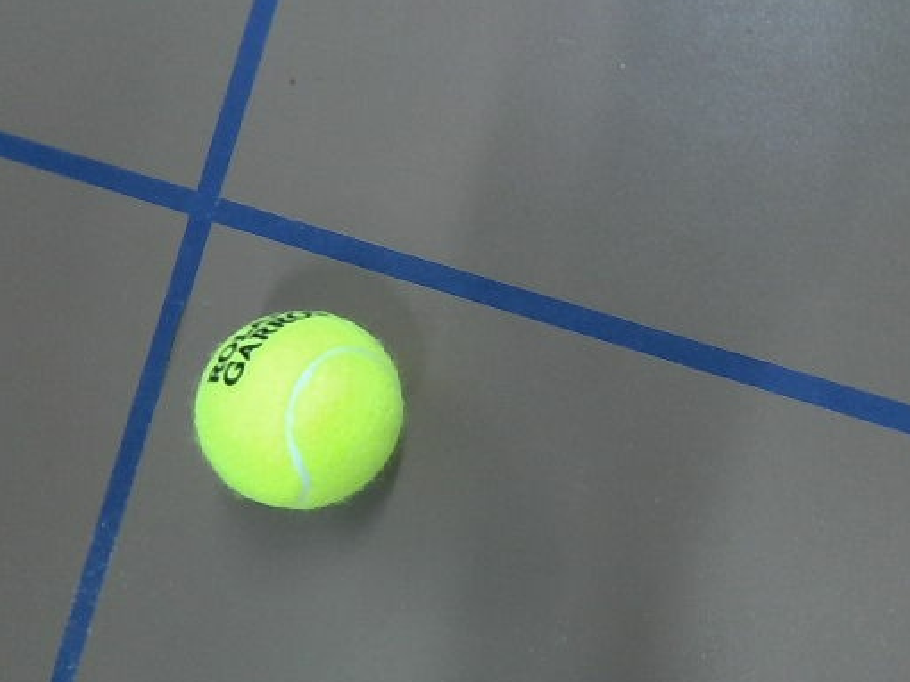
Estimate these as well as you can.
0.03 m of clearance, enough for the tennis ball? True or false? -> False
